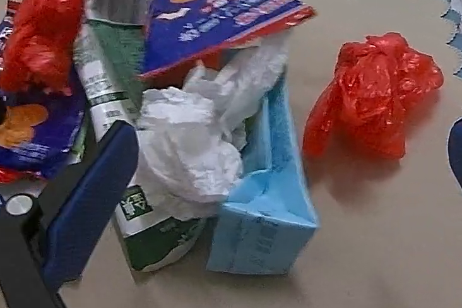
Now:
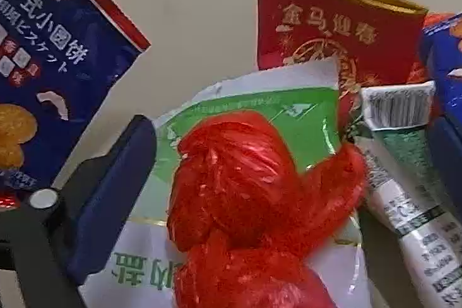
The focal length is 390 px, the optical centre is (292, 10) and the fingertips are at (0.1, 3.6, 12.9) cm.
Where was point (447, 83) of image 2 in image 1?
[149, 25]
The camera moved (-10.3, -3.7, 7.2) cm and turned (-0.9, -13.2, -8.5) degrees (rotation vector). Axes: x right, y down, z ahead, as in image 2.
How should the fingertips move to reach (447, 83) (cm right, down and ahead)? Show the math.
Match in image 1: (149, 25)
Lens distortion: too large to triangulate
Estimated depth ≈ 16.7 cm
Right of the camera ≈ 7.1 cm
Down from the camera ≈ 3.3 cm
Offset = (right, down, depth) − fingertips = (7.1, 3.3, 16.7) − (0.1, 3.6, 12.9) = (7.0, -0.3, 3.8) cm
Would closing now pinch that exact spot? no
